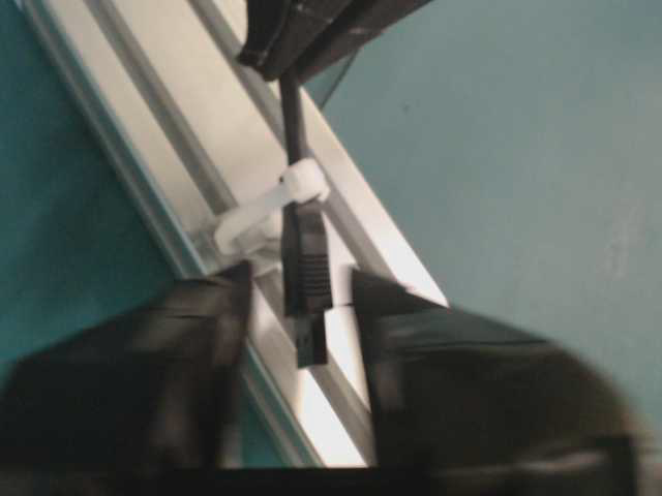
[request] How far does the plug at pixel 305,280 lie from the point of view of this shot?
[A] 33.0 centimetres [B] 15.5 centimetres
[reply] B
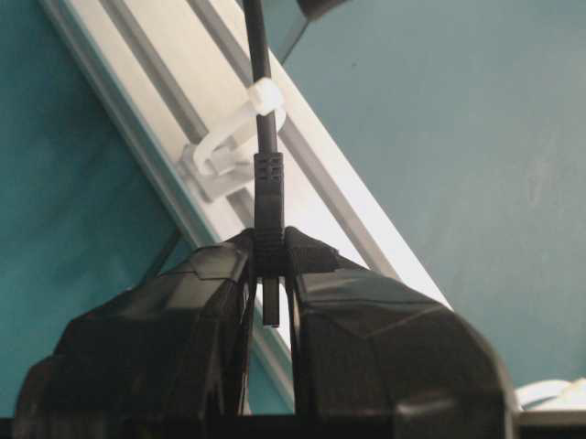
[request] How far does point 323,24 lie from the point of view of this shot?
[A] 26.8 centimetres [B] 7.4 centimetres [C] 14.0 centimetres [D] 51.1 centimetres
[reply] A
